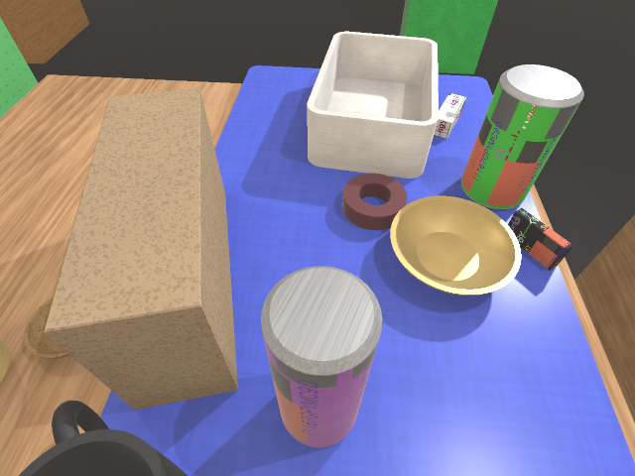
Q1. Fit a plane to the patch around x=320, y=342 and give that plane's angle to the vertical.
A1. 90°

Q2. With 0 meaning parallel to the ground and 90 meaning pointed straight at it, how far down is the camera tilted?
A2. 50°

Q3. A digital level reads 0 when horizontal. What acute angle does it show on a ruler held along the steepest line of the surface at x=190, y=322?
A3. 90°

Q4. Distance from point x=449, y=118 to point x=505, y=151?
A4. 13.4 cm

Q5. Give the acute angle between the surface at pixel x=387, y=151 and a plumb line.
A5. 0°

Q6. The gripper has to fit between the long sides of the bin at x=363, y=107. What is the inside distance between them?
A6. 11.9 cm

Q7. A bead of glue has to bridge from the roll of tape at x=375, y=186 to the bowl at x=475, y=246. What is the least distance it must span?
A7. 0.8 cm

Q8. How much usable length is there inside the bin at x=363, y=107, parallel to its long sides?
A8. 18.7 cm

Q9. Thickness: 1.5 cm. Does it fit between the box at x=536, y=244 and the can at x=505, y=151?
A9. Yes

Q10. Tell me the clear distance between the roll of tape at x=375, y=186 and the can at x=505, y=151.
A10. 6.8 cm

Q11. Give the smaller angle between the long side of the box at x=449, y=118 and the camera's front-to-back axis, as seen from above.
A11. 28°

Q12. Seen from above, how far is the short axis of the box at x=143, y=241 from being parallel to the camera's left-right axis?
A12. 12°

